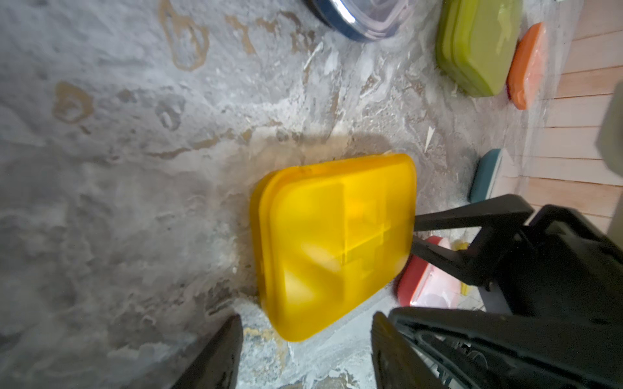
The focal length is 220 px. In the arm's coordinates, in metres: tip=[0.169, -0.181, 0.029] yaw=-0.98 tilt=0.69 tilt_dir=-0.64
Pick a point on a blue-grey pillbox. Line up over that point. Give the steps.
Blue-grey pillbox: pixel (485, 175)
Spot straight below the gripper: (306, 322)
Gap right in the picture ≈ 0.256 m
Gap up in the picture ≈ 0.035 m
Picture right, in the arm's axes = (cos(yaw), sin(yaw)) = (cos(-0.98), sin(-0.98)) = (0.557, -0.830)
Picture up, in the arm's axes = (-sin(yaw), cos(yaw)) = (0.830, 0.557)
Move = gap right * picture right + gap up * picture up = 0.256 * (0.557, -0.830) + 0.035 * (0.830, 0.557) = (0.172, -0.193) m
New position = tip + move = (0.169, -0.181) + (0.172, -0.193) = (0.341, -0.374) m
Length of the move = sqrt(0.172^2 + (-0.193)^2) = 0.259 m
Lined up to begin with (within 0.02 m)? 0.259 >= 0.02, so no
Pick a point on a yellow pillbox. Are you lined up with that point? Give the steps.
Yellow pillbox: pixel (333, 242)
Spot straight below the gripper: (306, 322)
Gap right in the picture ≈ 0.012 m
Gap up in the picture ≈ 0.034 m
Picture right, in the arm's axes = (cos(yaw), sin(yaw)) = (cos(-0.98), sin(-0.98)) = (0.557, -0.830)
Picture up, in the arm's axes = (-sin(yaw), cos(yaw)) = (0.830, 0.557)
Move = gap right * picture right + gap up * picture up = 0.012 * (0.557, -0.830) + 0.034 * (0.830, 0.557) = (0.035, 0.009) m
New position = tip + move = (0.169, -0.181) + (0.035, 0.009) = (0.204, -0.172) m
Length of the move = sqrt(0.035^2 + 0.009^2) = 0.036 m
Lined up (within 0.02 m)? 0.036 >= 0.02, so no
